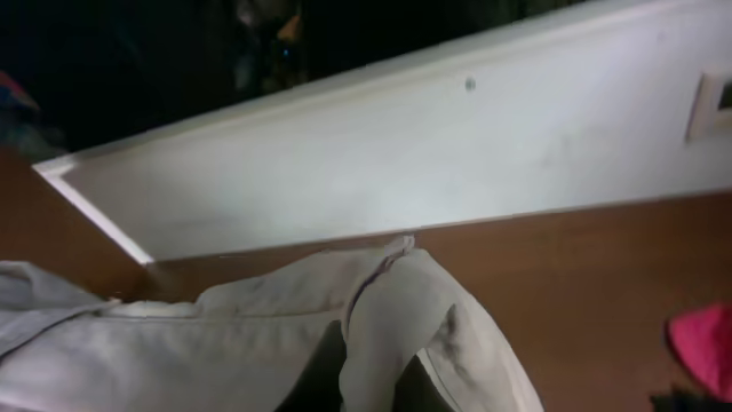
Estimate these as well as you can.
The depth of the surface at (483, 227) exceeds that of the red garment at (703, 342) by 298 mm.
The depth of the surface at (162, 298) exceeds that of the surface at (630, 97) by 408 mm.
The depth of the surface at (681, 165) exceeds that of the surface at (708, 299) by 104 mm.
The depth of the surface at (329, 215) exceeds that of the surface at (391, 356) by 836 mm.
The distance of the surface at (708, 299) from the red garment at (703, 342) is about 85 mm.
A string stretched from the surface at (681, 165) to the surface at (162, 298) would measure 1233 mm.
